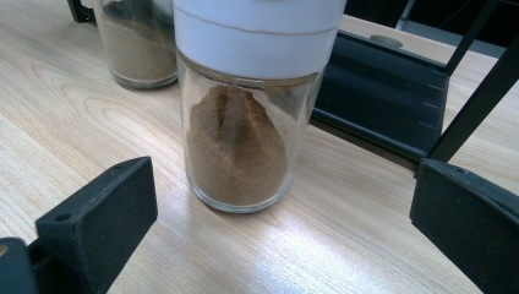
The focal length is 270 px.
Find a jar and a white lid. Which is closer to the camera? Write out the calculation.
Jar: pixel (134, 21), depth ≈ 18.0 cm
White lid: pixel (260, 39), depth ≈ 7.6 cm
Compare the depths: 7.6 < 18.0
Answer: white lid
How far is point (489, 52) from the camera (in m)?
1.422
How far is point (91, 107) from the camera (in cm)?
19.5
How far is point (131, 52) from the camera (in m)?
0.194
